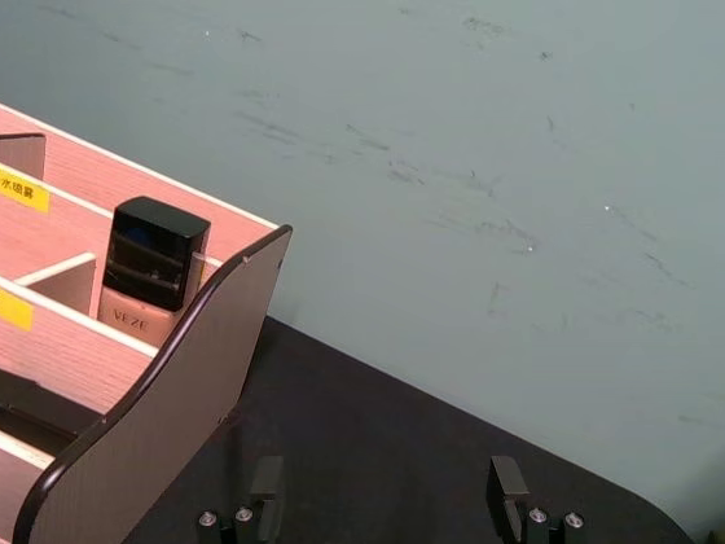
Could a parallel gripper set to 1 inch close around the black cap?
no
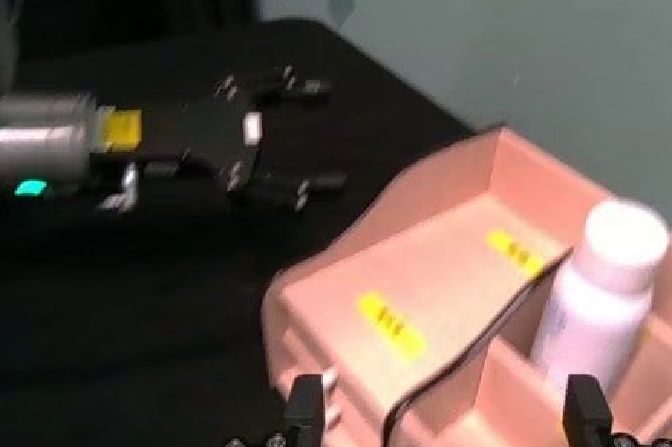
Could a parallel gripper set to 3 inches close around the white cap located at (620,254)?
yes
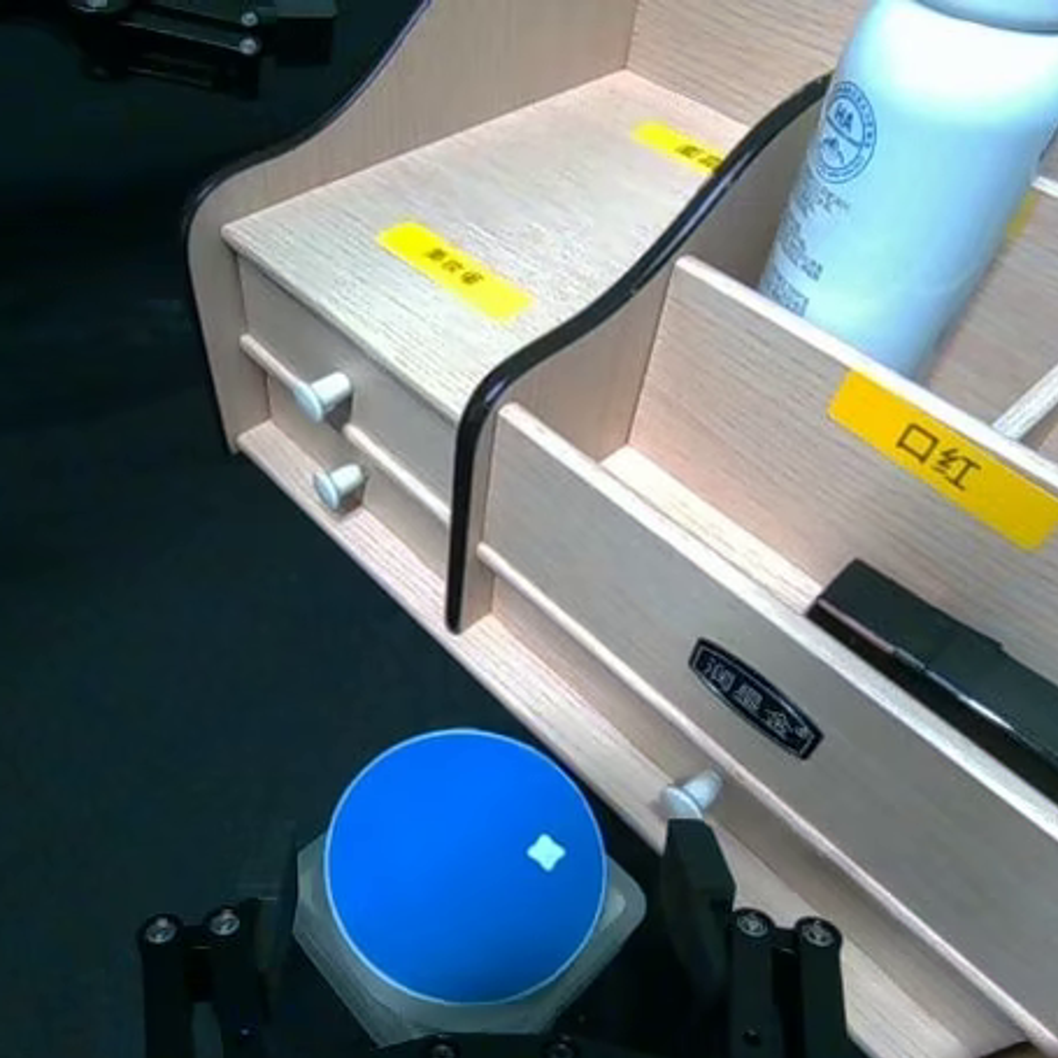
Could a parallel gripper set to 1 inch close around the blue lid?
no
